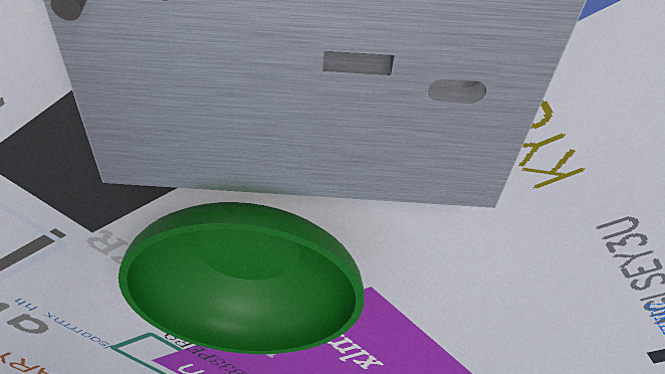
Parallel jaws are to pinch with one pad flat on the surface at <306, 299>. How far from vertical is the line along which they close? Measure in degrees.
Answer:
32
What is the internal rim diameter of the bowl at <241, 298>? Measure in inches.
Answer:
3
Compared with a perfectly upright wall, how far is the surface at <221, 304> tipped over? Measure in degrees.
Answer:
57
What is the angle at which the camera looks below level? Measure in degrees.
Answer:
42
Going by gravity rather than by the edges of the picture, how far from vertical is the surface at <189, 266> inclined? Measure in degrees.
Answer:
68
